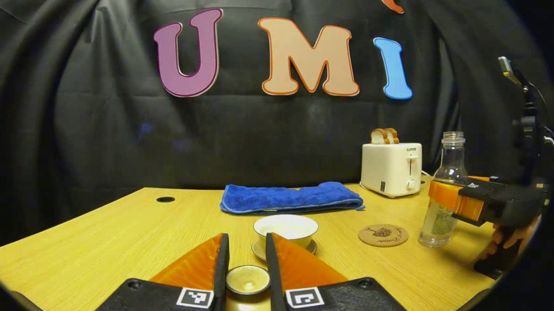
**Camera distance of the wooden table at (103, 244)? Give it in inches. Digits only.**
8.5

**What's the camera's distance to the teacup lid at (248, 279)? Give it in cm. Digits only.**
9.4

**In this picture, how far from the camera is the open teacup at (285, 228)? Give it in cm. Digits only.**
27.7

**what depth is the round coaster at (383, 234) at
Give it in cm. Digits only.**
30.7

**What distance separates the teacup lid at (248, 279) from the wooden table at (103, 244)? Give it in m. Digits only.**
0.292

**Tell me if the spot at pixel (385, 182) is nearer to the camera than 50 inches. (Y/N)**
Y

